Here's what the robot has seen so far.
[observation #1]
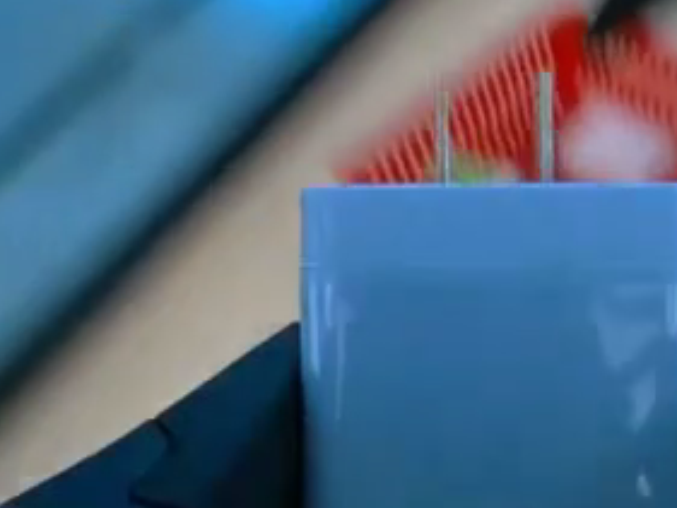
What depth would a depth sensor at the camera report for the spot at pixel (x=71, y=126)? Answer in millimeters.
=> 1802 mm
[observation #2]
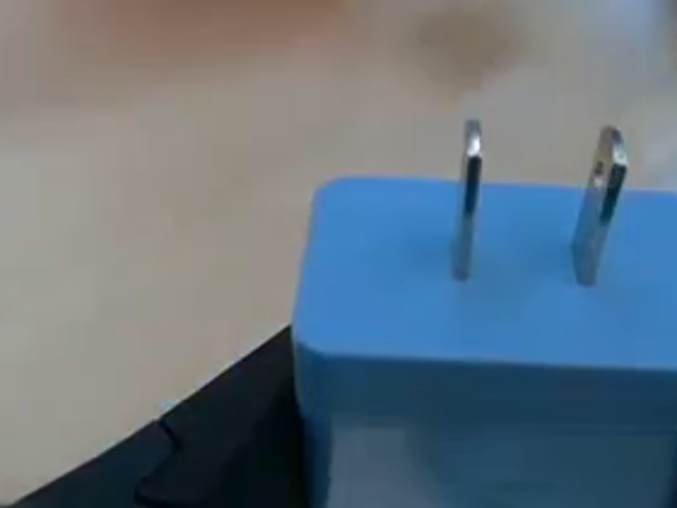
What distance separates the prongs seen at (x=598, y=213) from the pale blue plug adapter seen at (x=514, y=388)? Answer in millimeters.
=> 19 mm
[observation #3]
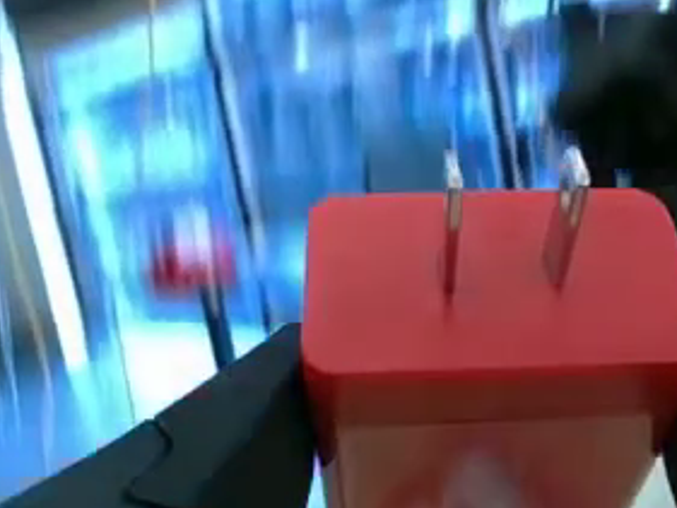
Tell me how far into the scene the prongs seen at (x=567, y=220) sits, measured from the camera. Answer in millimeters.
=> 86 mm
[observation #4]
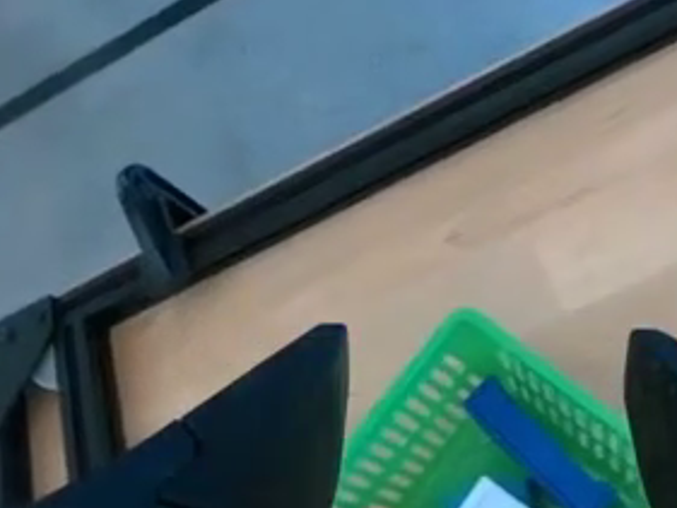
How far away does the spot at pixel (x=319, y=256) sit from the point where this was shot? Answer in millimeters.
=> 388 mm
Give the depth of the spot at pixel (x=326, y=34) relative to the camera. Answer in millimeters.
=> 1605 mm
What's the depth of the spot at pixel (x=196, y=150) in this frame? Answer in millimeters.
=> 1629 mm
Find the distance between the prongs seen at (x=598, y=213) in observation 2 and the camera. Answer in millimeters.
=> 76 mm
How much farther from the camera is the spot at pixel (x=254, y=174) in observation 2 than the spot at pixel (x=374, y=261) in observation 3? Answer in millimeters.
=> 220 mm
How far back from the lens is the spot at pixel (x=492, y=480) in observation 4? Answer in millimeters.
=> 306 mm
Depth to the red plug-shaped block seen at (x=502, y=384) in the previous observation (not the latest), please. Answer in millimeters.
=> 85 mm
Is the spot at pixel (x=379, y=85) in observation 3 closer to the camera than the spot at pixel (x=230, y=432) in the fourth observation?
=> no
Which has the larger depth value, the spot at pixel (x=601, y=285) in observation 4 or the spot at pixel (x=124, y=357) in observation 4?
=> the spot at pixel (x=124, y=357) in observation 4
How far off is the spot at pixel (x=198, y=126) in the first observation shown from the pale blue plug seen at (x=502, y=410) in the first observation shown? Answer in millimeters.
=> 1682 mm
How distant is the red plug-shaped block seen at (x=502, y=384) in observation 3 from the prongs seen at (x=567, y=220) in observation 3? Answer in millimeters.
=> 20 mm
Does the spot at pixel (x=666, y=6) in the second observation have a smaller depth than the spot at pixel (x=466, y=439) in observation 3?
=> no
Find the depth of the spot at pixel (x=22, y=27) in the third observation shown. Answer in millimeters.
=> 4097 mm
